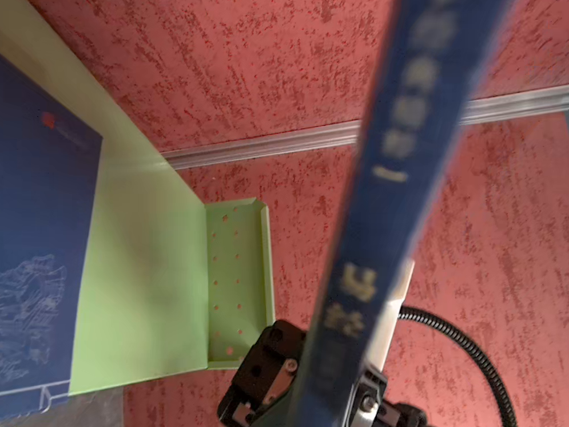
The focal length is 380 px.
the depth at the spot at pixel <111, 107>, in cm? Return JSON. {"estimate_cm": 28}
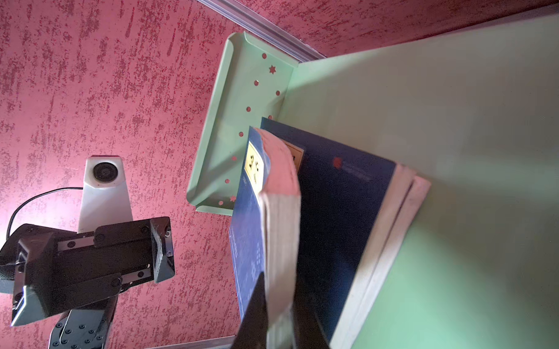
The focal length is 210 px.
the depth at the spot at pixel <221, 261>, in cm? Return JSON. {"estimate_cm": 72}
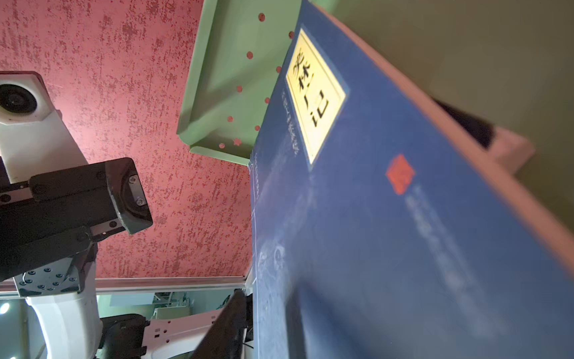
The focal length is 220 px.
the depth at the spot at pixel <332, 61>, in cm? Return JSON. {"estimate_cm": 9}
